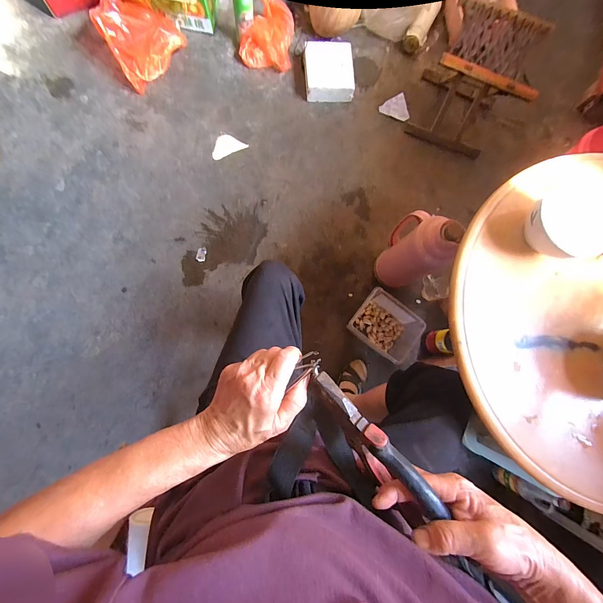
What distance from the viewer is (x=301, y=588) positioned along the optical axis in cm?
17.5

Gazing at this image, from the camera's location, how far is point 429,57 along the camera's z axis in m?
1.092

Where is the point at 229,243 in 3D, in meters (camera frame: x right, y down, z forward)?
(-0.238, -0.190, 0.963)

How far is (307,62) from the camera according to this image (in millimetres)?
997

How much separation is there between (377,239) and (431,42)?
29.69 inches

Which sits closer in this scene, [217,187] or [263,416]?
[263,416]

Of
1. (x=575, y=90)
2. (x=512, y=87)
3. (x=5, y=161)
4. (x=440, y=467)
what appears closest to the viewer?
(x=440, y=467)

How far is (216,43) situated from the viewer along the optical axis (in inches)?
40.41

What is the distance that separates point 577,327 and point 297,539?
0.565m

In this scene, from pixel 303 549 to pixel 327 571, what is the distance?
0.75 inches

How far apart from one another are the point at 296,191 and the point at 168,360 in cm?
70.2

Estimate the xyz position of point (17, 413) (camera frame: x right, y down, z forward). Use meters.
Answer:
(-0.829, 0.326, 0.824)

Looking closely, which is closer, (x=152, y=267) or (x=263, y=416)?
(x=263, y=416)

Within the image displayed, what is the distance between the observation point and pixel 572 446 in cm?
45.1

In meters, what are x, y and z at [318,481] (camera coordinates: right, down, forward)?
(0.016, 0.180, 0.283)

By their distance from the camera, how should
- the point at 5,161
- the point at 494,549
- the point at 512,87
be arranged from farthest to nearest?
the point at 5,161, the point at 512,87, the point at 494,549

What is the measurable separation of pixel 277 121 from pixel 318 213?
357 millimetres

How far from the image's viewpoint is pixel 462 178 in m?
1.045

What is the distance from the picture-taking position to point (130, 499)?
0.232 meters

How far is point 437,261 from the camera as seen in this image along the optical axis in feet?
2.331

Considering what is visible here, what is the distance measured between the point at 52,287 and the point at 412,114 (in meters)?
1.338

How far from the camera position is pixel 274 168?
1013mm

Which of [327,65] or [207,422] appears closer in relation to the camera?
[207,422]
